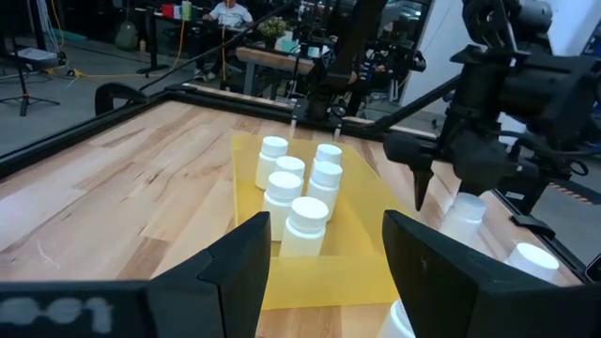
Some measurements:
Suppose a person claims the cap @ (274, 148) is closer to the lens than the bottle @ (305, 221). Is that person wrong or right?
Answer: wrong
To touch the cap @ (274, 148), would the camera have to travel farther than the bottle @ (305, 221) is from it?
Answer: yes
